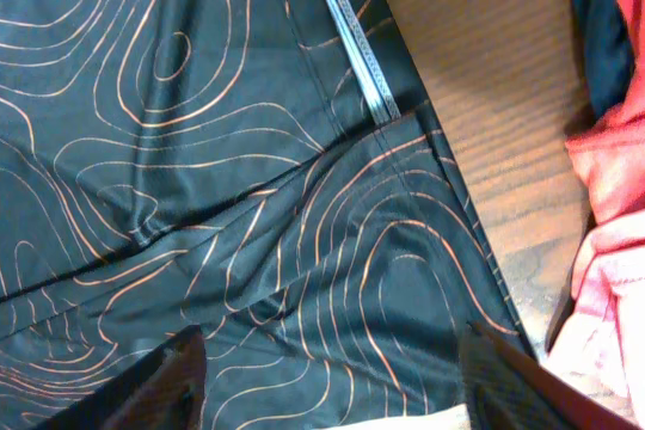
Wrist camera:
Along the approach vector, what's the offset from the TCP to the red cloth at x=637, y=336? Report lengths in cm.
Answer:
6.1 centimeters or so.
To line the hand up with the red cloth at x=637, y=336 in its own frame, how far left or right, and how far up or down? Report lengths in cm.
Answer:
Move 13.5 centimeters right and 4.9 centimeters down.
